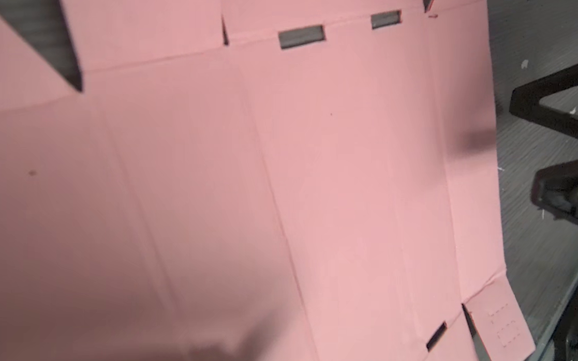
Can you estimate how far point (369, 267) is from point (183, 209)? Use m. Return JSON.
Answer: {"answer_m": 0.081}
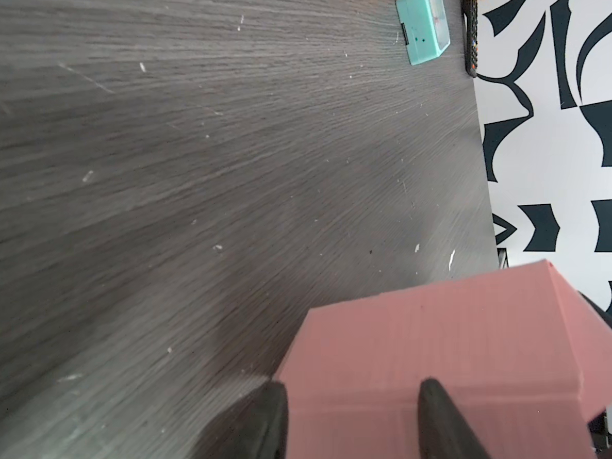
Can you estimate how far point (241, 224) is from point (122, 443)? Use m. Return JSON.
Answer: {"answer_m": 0.083}
